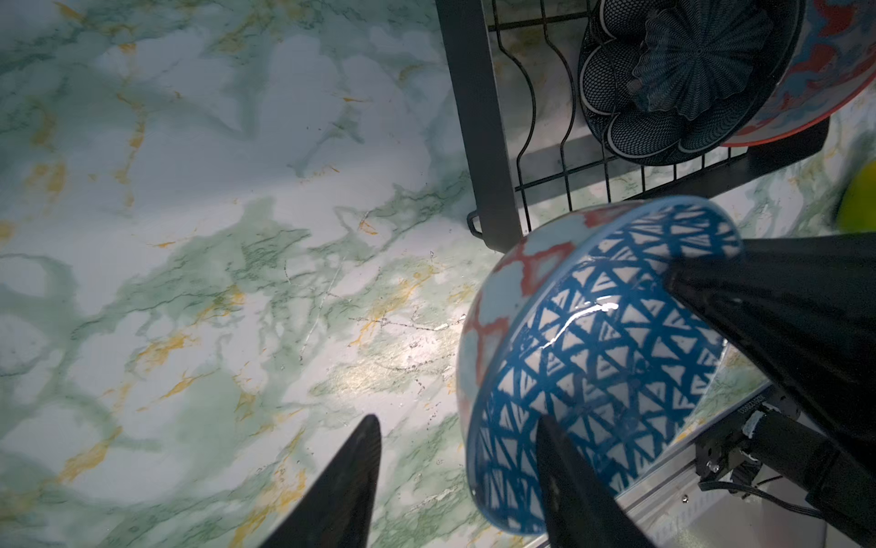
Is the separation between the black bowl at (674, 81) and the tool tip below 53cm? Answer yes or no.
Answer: yes
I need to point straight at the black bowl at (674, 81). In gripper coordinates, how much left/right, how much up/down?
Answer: right 14.8cm, up 9.4cm
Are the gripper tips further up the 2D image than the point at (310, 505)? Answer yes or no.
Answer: yes
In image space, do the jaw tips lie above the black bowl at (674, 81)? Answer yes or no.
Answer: no
